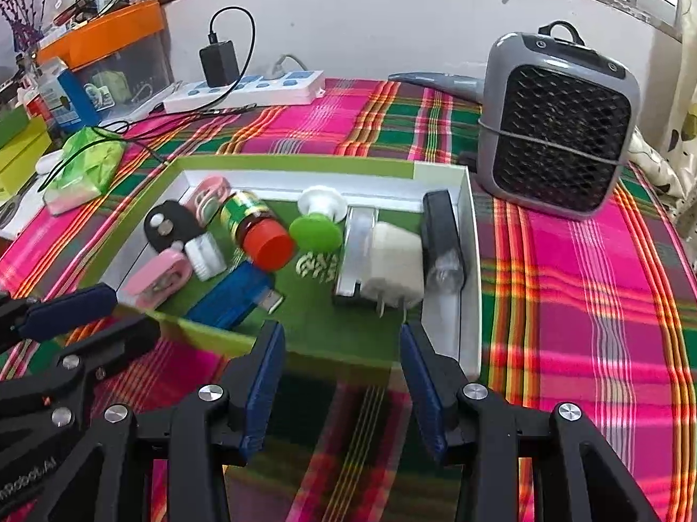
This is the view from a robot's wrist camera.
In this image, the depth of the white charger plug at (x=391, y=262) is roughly 17.1 cm.
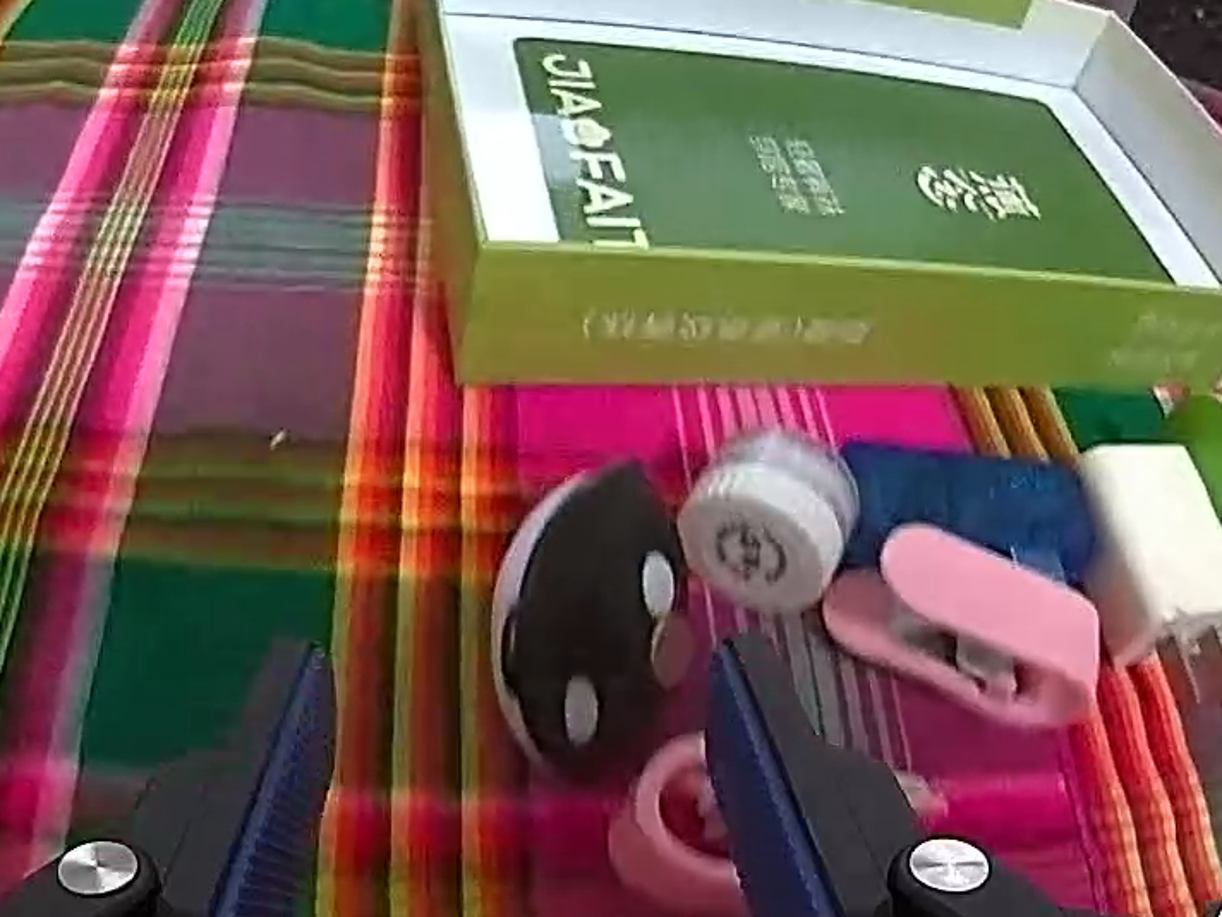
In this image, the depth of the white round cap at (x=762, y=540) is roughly 16.2 cm.
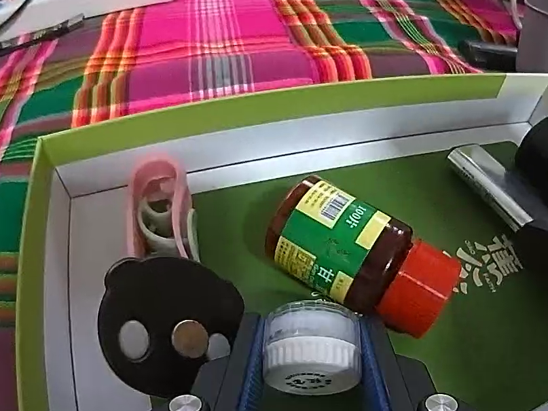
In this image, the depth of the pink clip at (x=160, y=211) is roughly 13.7 cm.
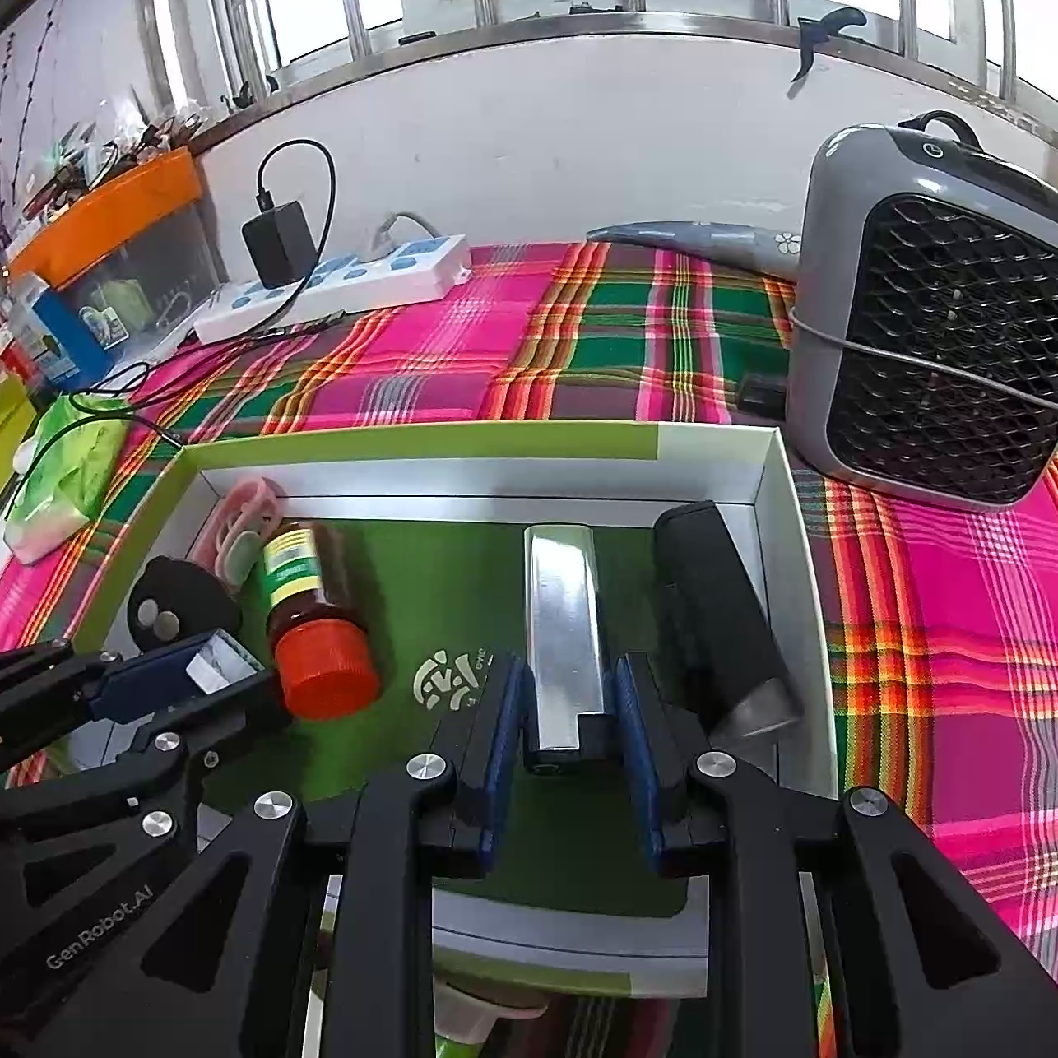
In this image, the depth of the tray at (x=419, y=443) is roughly 16.4 cm.
